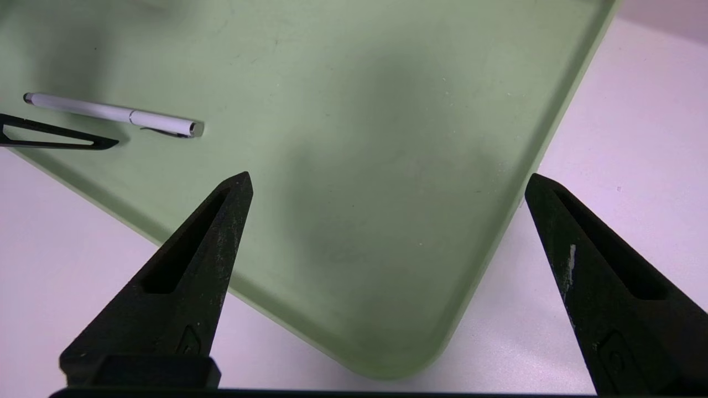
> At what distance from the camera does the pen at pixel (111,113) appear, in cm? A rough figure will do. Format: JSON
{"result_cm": 23}
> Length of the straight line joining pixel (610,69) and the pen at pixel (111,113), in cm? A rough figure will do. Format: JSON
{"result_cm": 29}
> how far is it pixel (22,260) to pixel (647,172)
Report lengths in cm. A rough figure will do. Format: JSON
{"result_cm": 37}
